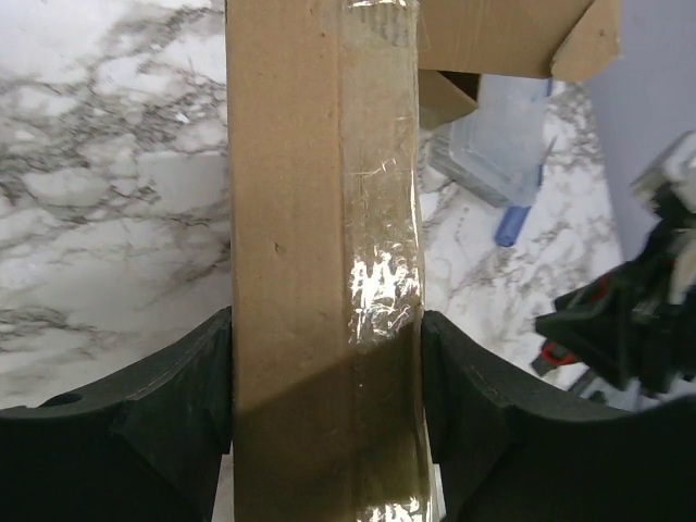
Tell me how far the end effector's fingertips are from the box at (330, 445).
4.1 cm.
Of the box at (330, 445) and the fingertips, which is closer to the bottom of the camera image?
The box at (330, 445).
